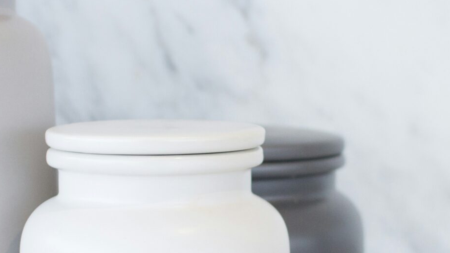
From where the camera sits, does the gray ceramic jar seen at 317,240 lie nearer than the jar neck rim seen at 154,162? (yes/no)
No

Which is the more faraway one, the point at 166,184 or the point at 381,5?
The point at 381,5

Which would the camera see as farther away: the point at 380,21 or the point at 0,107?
The point at 380,21

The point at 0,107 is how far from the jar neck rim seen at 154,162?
3.6 inches

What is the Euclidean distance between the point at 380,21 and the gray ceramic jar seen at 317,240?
8.2 inches

